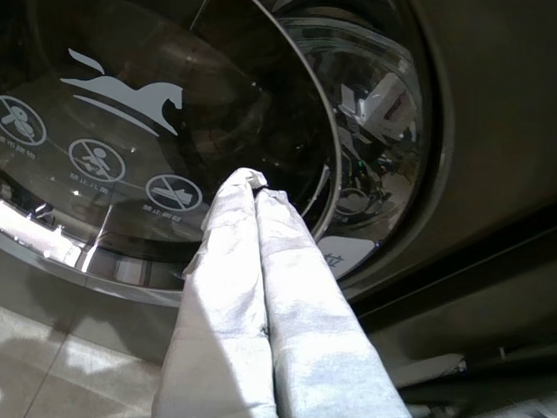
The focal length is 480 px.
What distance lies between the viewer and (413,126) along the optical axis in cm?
34.2

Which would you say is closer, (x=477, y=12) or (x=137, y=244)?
(x=477, y=12)

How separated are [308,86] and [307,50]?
3.6cm

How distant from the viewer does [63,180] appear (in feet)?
1.628

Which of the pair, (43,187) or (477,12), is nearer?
(477,12)

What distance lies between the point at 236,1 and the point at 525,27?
160 mm

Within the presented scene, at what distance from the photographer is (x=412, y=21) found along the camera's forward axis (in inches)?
11.04

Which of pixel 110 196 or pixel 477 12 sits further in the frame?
pixel 110 196

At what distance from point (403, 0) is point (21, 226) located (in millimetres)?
486

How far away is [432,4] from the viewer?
0.882 ft

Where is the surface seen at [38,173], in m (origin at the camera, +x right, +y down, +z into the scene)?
(-0.265, -0.039, 0.495)

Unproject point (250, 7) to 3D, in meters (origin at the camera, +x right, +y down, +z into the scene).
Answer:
(-0.018, -0.125, 0.301)

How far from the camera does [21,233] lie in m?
0.542

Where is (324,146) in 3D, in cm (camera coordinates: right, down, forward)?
(3.4, -4.8, 38.3)

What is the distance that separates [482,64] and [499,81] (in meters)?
0.017

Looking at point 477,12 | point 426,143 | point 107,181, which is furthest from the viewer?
point 107,181

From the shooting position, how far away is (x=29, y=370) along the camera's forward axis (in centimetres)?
80.2

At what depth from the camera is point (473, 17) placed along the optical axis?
0.268 metres

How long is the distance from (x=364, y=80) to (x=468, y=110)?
69mm

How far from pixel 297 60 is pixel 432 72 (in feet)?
0.277

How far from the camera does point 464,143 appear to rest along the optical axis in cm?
34.7

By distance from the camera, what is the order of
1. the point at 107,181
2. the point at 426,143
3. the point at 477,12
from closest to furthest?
the point at 477,12 < the point at 426,143 < the point at 107,181

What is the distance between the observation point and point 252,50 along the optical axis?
324 millimetres
